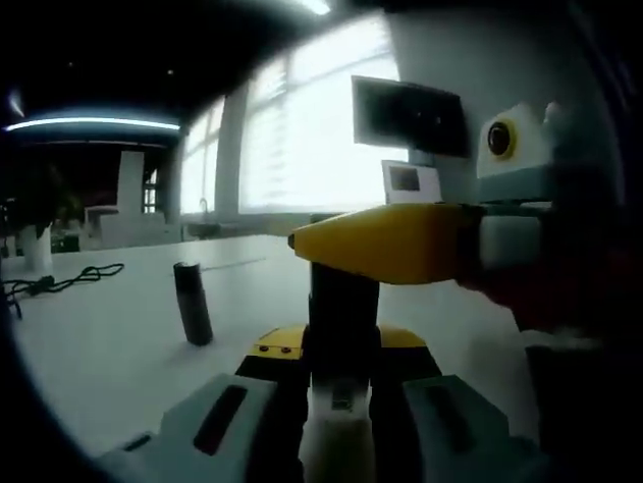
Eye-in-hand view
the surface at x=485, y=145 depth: 0.107 m
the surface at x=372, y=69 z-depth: 1.161 m
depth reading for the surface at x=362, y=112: 0.810 m
